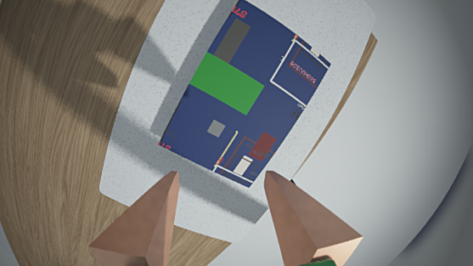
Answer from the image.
**Work out how much the end effector should move sideways and vertically to point at the book. (in mm) Tell me briefly.**
Approximately 33 millimetres to the right and 53 millimetres up.

**What planar move lines the claw up with point (104, 48), no forward motion? (in mm) Tell me briefly.**
Shift it 161 millimetres to the left and 125 millimetres up.

**Test item: indicate whether point (295, 14) is located left or right of the gripper. Tell me briefly.**
Right, that's it.

**Is point (94, 172) on the gripper's right or left side? Tell me briefly.**
Left, I think.

**Along the direction of approach, how far does the book lie ahead of the tips? (in mm) Tell me briefly.**
Looks like 101 millimetres.

**Up or down, and how much, to bring the fingers in line with point (295, 14) in the wrist camera picture? (in mm) Tell me briefly.**
It's 172 millimetres up.

**how much further forward from the fingertips to point (94, 172)
(in mm) Tell me briefly.**
Close to 120 millimetres.

